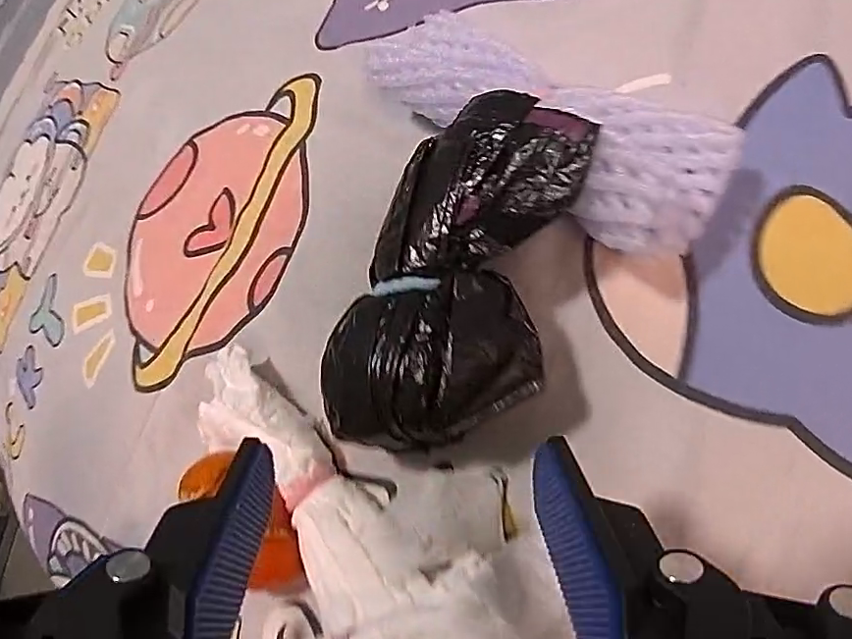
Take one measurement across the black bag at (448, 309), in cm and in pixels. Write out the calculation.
Actual size: about 11.9 cm
Endpoints: (411, 451), (508, 90)
Size in the image = sqrt((508 - 411)^2 + (451 - 90)^2) = 374 px
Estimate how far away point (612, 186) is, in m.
0.169
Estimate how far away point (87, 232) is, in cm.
40.2
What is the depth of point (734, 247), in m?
0.176
